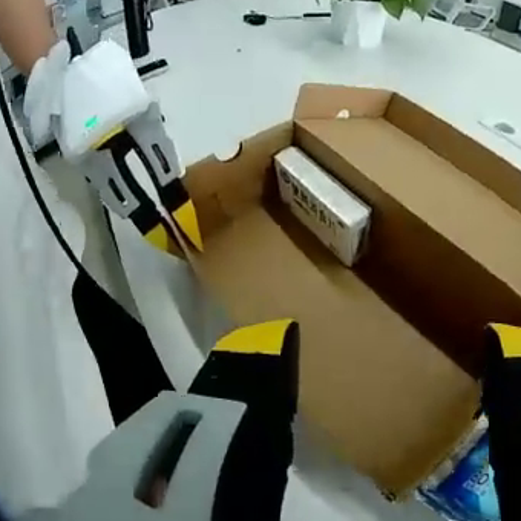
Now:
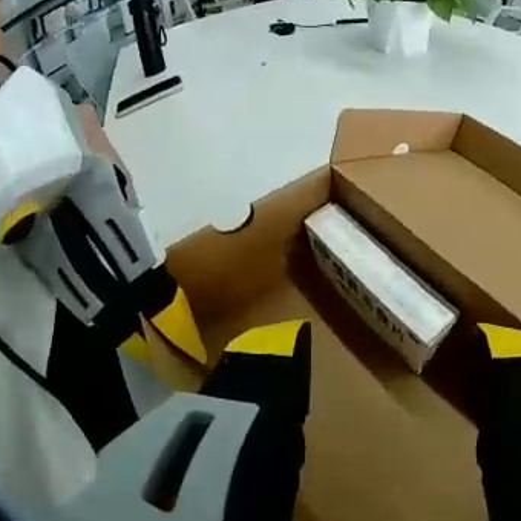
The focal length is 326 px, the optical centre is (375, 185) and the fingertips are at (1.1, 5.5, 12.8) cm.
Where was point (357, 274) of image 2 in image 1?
[308, 187]
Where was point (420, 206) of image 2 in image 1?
[352, 147]
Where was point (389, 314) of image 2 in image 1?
[327, 211]
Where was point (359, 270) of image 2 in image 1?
[309, 185]
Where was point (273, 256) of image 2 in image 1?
[251, 183]
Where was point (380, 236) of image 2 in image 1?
[325, 166]
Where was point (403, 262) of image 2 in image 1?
[339, 182]
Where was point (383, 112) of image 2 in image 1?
[332, 87]
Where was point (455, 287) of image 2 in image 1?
[375, 198]
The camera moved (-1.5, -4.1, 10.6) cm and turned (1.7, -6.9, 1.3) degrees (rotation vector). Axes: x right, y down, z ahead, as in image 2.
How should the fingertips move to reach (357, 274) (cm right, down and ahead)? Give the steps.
In image 1: (308, 187)
Lens distortion: small
With the camera's turn undone = (308, 187) rotated by (-1.7, 6.9, -1.3) degrees = (348, 198)
Parallax in y = 198 - 274 = -76 px
Pixels from centre = 198 - 185 = 13 px
Depth = (focal length * move down - pixels from centre * move ahead) / parallax = (326 * (-4.1) - 13 * 10.6) / (-76) = (-1336.6 - 137.8) / (-76) = -1474.4 / (-76) = 19.4 cm
Right of the camera: about -1.1 cm
Down from the camera: about 5.5 cm
From the fingertips = (right, down, depth) - fingertips = (-1.1, 5.5, 19.4) - (1.1, 5.5, 12.8) = (-2.2, 0.0, 6.6) cm
If I closed now, would that point be between the fingertips? no
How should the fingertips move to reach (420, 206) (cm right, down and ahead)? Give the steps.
In image 1: (352, 147)
Lens distortion: small
With the camera's turn undone = (352, 147) rotated by (-1.7, 6.9, -1.3) degrees = (391, 157)
Parallax in y = 157 - 206 = -49 px
Pixels from centre = 157 - 185 = -28 px
Depth = (focal length * move down - pixels from centre * move ahead) / parallax = (326 * (-4.1) - (-28) * 10.6) / (-49) = (-1336.6 - (-296.8)) / (-49) = -1039.8 / (-49) = 21.2 cm
Right of the camera = (x - centre x) * depth / focal length = (420 - 375) * 21.2 / 326 = 2.9 cm
Down from the camera = (y - centre y) * depth / focal length = (206 - 185) * 21.2 / 326 = 1.4 cm
From the fingertips = (right, down, depth) - fingertips = (2.9, 1.4, 21.2) - (1.1, 5.5, 12.8) = (1.8, -4.1, 8.4) cm
If I closed now, would that point be between the fingertips? no
